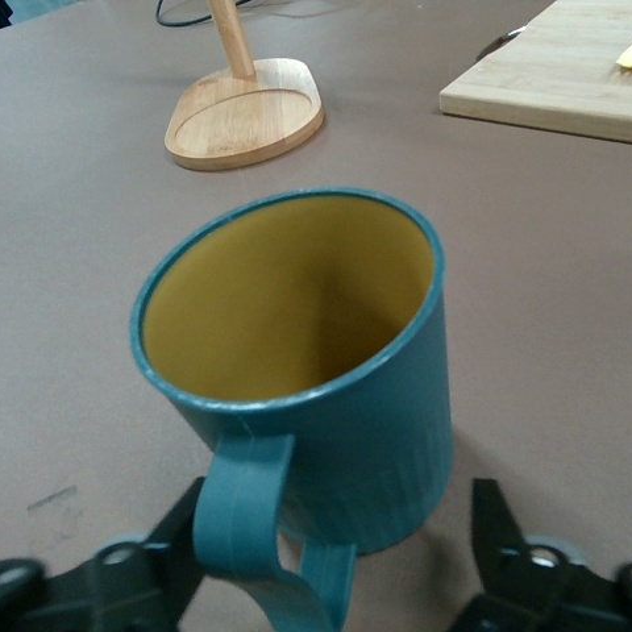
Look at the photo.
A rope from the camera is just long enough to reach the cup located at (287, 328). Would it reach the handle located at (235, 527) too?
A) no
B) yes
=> B) yes
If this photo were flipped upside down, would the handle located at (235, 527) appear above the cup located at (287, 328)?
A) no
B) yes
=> B) yes
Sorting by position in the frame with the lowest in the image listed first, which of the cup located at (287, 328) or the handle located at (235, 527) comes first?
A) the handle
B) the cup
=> A) the handle
